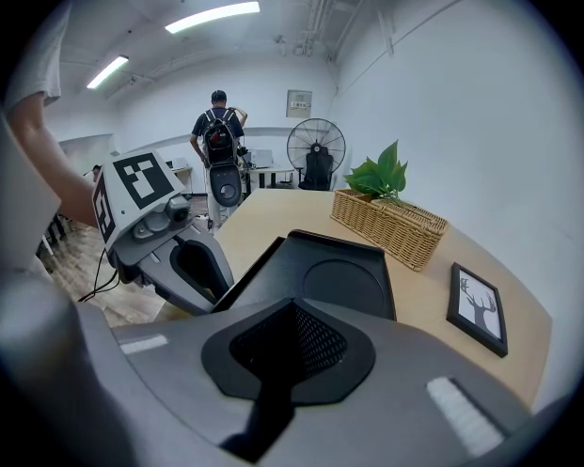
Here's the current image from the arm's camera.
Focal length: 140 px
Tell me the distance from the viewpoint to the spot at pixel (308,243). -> around 0.20 m
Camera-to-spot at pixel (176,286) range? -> around 0.11 m
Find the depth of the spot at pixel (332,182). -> around 2.72 m
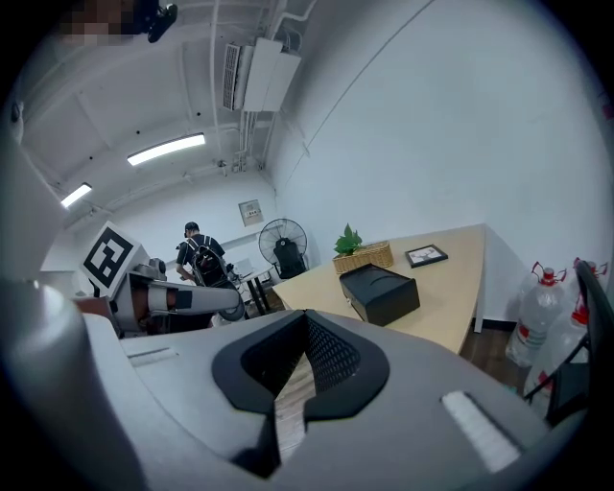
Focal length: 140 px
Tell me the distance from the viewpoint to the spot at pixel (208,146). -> around 2.31 m
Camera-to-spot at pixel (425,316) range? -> around 0.25 m
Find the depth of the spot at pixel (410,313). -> around 0.29 m
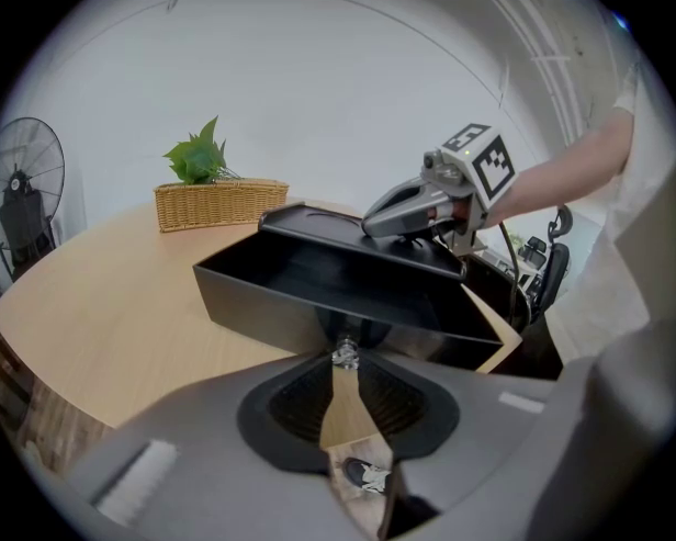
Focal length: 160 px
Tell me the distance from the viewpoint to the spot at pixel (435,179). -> around 0.17 m
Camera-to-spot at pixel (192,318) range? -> around 0.13 m
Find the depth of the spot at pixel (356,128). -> around 0.77 m
